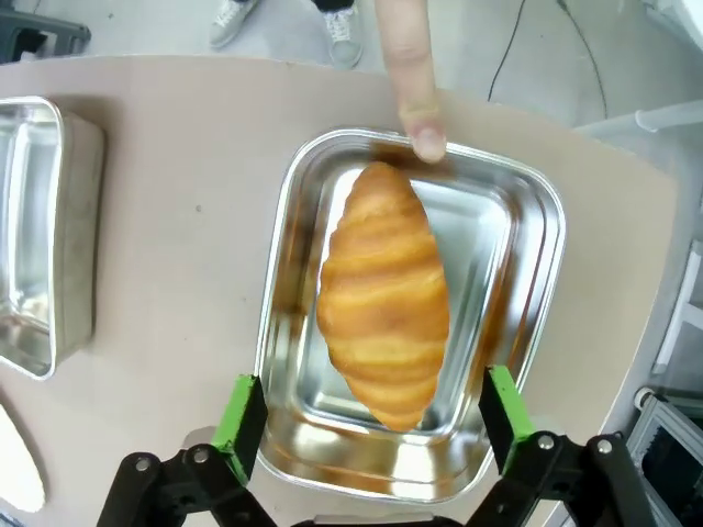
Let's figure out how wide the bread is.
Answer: 6.1 centimeters
